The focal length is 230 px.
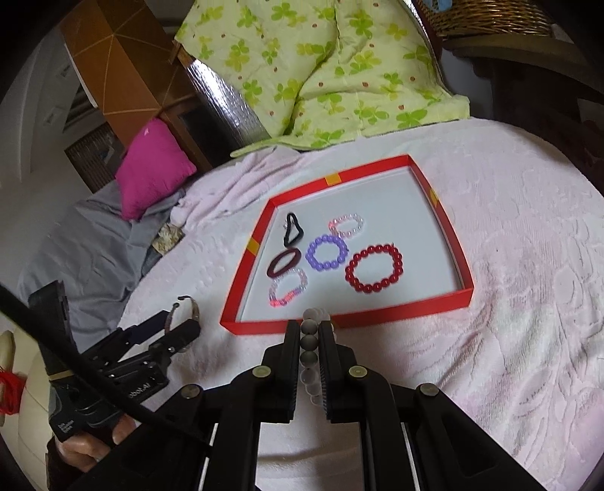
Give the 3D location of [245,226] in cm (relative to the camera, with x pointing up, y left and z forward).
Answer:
(8.1, 12.5, 46.4)

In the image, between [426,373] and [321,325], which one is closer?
[321,325]

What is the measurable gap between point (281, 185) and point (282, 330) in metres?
0.423

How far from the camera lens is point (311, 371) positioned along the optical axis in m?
0.111

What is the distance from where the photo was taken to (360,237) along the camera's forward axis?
0.922 ft

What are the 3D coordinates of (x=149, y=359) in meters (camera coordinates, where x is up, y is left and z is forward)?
(-0.071, 0.118, 0.135)

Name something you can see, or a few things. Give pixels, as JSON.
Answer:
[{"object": "pink textured blanket", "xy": [529, 283]}, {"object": "white bead bracelet", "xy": [310, 342]}, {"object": "dark red ring", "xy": [283, 263]}, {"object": "red bead bracelet", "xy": [374, 268]}]

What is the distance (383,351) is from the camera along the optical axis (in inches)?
7.23

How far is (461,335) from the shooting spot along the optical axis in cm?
15.9

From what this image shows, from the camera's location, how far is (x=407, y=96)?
536 millimetres

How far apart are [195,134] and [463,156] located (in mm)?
1036

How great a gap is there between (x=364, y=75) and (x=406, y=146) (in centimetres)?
40.5

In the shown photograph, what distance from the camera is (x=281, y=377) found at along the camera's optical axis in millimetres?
77

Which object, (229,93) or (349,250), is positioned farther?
(229,93)

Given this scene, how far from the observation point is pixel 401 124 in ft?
1.612

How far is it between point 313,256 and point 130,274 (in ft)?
2.333

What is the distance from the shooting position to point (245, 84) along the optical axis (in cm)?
71.0

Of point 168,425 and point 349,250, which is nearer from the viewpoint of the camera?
point 168,425
